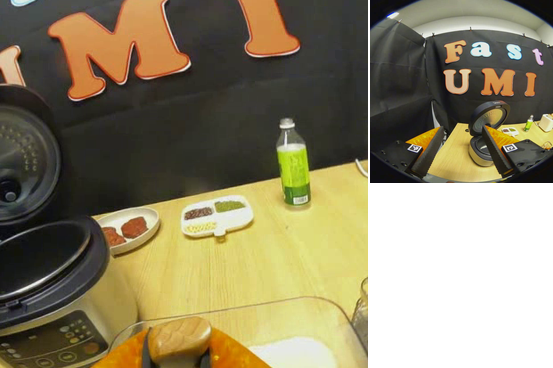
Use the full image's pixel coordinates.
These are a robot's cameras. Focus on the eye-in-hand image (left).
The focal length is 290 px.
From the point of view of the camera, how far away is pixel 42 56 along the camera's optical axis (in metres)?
0.724

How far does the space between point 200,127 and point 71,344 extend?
68.2 cm

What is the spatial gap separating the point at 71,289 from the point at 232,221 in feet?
1.325

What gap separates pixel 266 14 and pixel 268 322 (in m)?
0.833

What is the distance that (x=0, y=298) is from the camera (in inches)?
8.93

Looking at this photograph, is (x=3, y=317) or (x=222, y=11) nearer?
(x=3, y=317)

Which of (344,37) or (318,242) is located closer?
(318,242)

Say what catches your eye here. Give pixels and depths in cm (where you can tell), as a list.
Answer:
- clear tray (313,315)
- green bottle (293,163): 54.2 cm
- wooden spoon (180,337): 10.8 cm
- divided dish (216,215): 63.0 cm
- small plate (129,225): 67.9 cm
- table (367,234): 41.1 cm

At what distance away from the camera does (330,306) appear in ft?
0.946

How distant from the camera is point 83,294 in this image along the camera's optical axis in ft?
0.800

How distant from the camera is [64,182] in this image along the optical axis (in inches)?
16.28

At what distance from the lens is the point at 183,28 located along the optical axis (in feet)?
2.259

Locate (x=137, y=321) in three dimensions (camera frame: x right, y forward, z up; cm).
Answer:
(-6.3, 34.7, -21.4)

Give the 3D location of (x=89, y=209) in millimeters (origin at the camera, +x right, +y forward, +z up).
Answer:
(-313, 905, -94)

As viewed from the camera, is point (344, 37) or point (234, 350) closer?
point (234, 350)

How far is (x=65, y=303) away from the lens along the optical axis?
232mm

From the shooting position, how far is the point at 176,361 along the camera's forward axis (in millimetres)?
102

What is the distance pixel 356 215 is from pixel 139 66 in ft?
2.241
